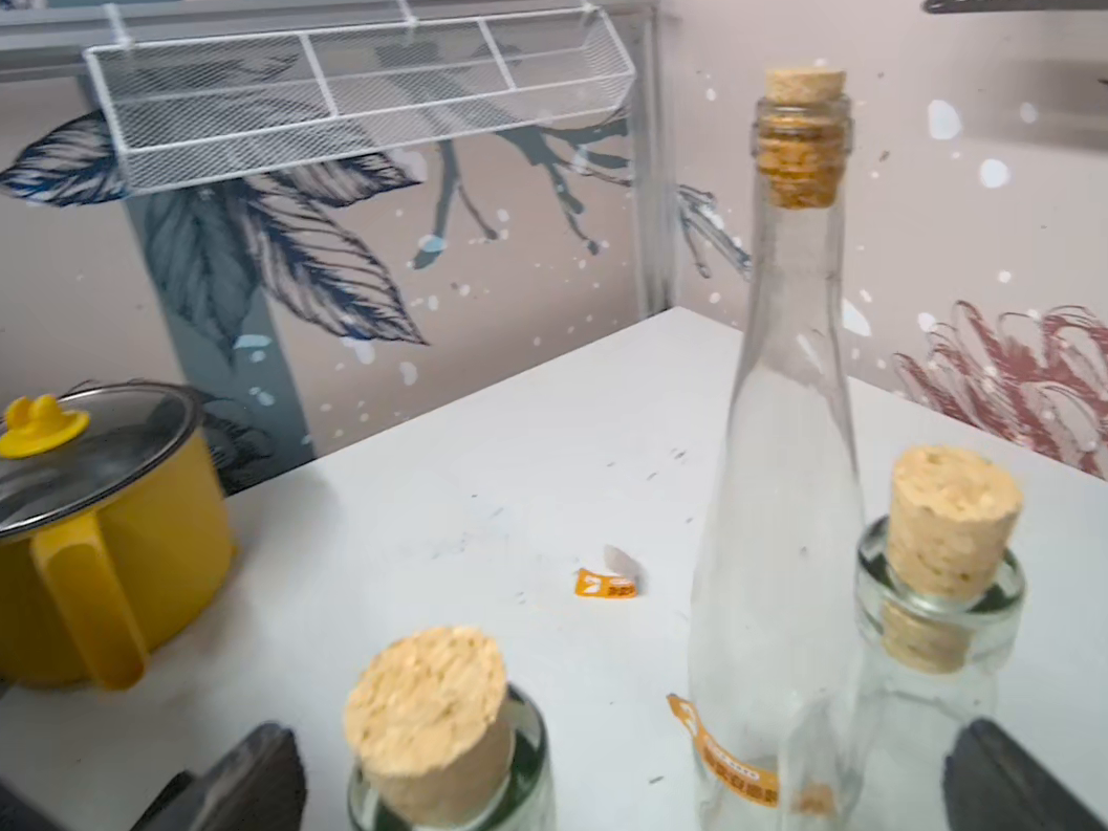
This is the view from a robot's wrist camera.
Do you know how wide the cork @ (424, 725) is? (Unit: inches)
approximately 0.8 in

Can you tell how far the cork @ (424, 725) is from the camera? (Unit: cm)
approximately 9.5 cm

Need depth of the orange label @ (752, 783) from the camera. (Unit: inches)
approximately 10.9 in

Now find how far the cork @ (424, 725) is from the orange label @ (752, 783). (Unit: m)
approximately 0.227 m

